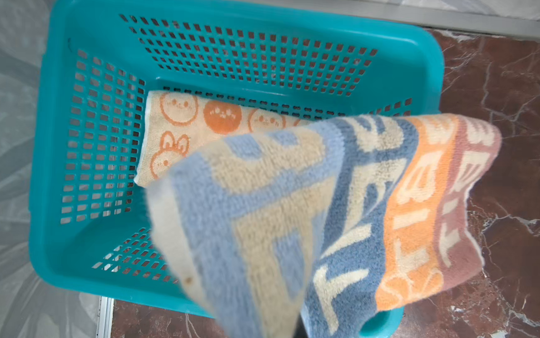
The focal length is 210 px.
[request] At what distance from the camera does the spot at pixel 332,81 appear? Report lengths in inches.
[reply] The spot at pixel 332,81 sits about 9.6 inches away.
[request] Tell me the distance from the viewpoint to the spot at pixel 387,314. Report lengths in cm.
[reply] 18.5 centimetres.
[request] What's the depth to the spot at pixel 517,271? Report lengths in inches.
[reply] 10.9 inches.
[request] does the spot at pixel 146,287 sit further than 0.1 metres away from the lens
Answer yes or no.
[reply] yes
